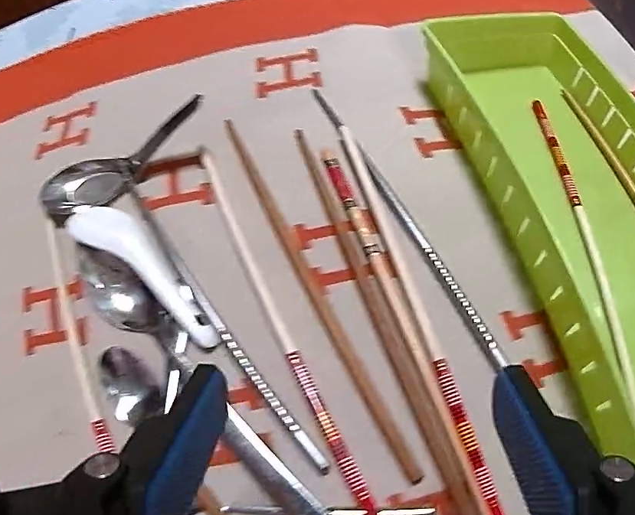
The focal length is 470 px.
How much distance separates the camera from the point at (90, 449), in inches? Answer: 8.2 inches
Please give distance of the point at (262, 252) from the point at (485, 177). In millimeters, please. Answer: 136 millimeters
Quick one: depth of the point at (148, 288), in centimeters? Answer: 23.6 centimeters
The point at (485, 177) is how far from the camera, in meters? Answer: 0.263 meters
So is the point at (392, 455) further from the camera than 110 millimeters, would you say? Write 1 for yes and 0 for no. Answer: 1
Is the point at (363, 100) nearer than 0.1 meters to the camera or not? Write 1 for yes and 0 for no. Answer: 0
